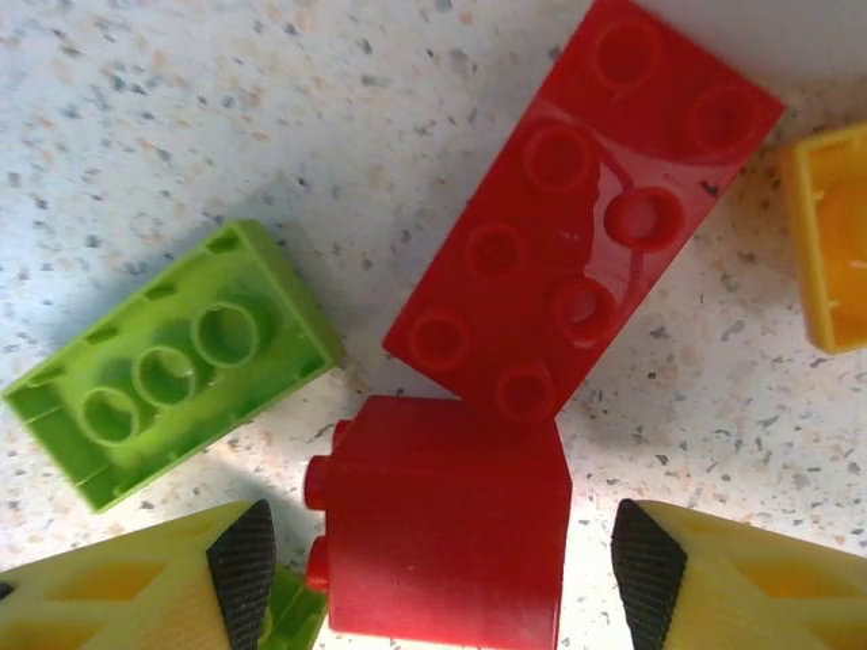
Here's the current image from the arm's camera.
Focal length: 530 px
**Question:** How far must the fingertips go to be at the red oblong brick at pixel column 589, row 203? Use mm. Reply in plain English.
**Answer:** The separation between the fingertips and the red oblong brick at pixel column 589, row 203 measures 60 millimetres.

**Question:** What's the remaining forward stroke to the orange-yellow brick at pixel column 833, row 244? Use mm. Reply in plain English.
**Answer:** Only counting the approach direction, the orange-yellow brick at pixel column 833, row 244 is forward of the fingertip plane by 6 millimetres.

**Question:** From fingertips to the green oblong brick at pixel column 170, row 358, what's the distance? Use mm. Reply in plain English.
**Answer:** Measured from the fingertips, the green oblong brick at pixel column 170, row 358 is 63 millimetres away.

**Question:** Relative to the gripper's current aim, how far over and up or down is the orange-yellow brick at pixel column 833, row 244? Use mm. Reply in plain English.
**Answer:** Lining up the fingers on the orange-yellow brick at pixel column 833, row 244 means moving them 56 millimetres right and 50 millimetres up.

**Question:** Fingertips to the red square brick at pixel column 447, row 530: how far? Use mm. Reply in plain English.
**Answer:** The gap between the jaw tips and the red square brick at pixel column 447, row 530 is about 12 millimetres.

